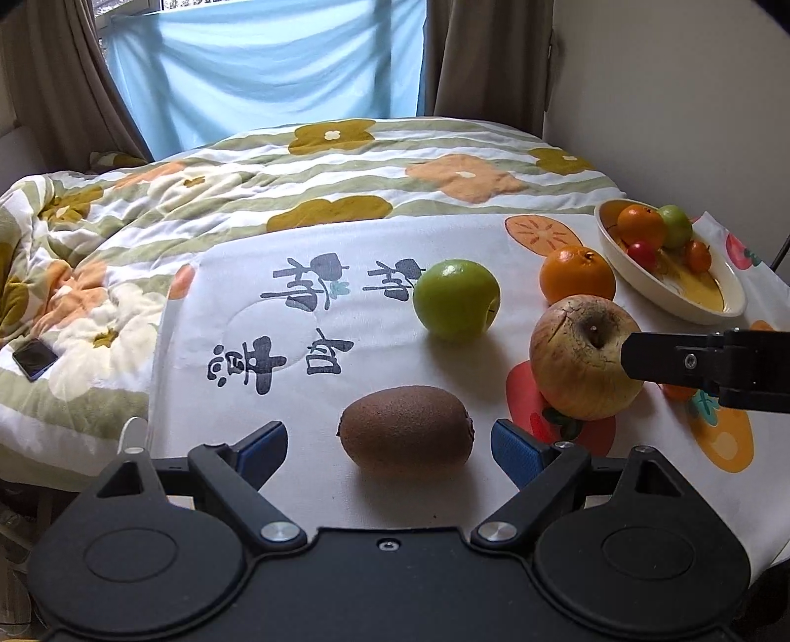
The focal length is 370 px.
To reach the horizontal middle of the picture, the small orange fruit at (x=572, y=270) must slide left.
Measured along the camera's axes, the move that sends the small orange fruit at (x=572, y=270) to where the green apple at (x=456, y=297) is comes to 3.6 in left, 1.0 in down and 0.8 in back.
